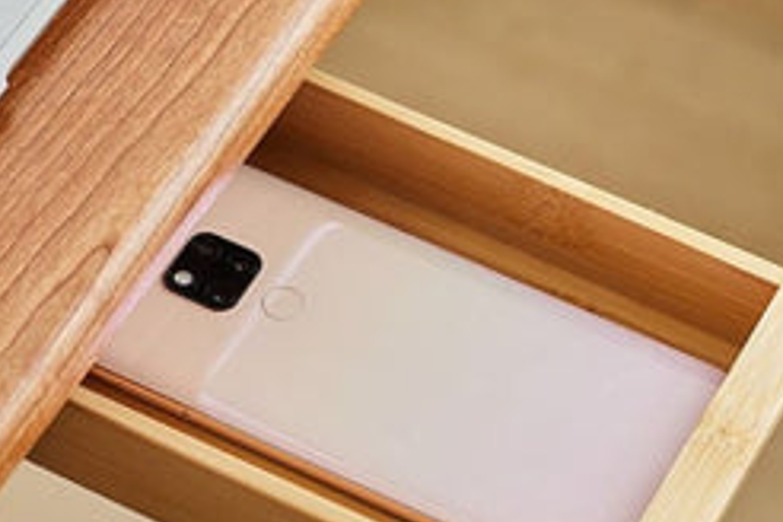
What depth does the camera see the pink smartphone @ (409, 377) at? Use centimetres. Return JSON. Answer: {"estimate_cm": 124.7}
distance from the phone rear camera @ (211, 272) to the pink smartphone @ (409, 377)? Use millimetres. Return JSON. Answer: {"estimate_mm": 76}
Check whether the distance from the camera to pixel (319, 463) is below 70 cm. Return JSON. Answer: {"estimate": false}
